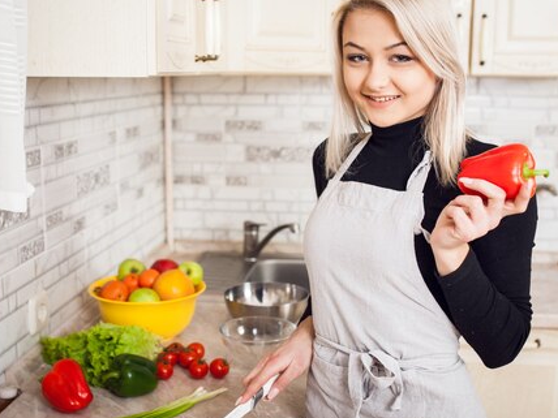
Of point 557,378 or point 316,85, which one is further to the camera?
point 316,85

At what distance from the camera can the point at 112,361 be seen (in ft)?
5.60

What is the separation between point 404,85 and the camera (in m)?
1.49

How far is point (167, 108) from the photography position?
2.99 meters

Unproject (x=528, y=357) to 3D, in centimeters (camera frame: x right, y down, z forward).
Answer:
(75, 45, 233)

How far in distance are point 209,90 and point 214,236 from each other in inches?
22.6

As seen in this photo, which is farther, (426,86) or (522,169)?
(426,86)

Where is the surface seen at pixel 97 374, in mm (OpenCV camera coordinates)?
(-401, 365, 1702)

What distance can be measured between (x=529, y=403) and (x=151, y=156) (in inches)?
60.6

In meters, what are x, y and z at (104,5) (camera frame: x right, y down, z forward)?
(-0.33, -0.39, 1.47)

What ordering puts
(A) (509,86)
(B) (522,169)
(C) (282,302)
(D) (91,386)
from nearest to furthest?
(B) (522,169) < (D) (91,386) < (C) (282,302) < (A) (509,86)

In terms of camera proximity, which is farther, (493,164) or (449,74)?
(449,74)

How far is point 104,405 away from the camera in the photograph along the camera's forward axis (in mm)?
1648

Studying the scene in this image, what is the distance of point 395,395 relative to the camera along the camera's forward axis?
1.50 m

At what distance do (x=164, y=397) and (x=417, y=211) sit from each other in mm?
694

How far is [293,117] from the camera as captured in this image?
117 inches

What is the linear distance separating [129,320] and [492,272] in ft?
3.15

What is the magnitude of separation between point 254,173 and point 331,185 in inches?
53.4

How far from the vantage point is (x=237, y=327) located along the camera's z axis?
2051mm

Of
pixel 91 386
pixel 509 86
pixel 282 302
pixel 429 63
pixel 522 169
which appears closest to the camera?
pixel 522 169

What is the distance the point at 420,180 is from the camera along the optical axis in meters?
1.53

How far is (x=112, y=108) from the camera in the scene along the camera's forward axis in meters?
2.39

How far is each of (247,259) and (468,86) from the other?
1034mm
